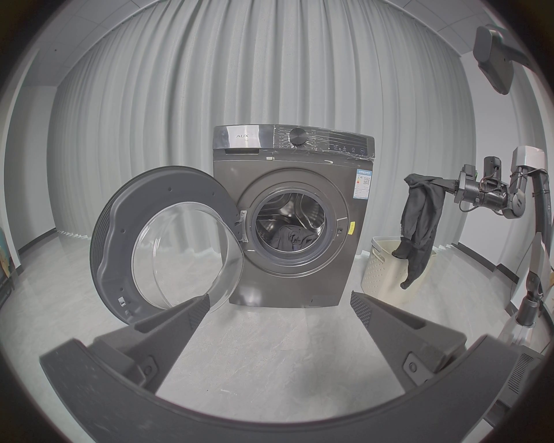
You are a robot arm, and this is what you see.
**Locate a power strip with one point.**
Not found.

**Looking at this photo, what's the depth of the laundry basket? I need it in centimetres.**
~65.8cm.

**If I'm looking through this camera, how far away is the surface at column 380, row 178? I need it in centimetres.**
~104.9cm.

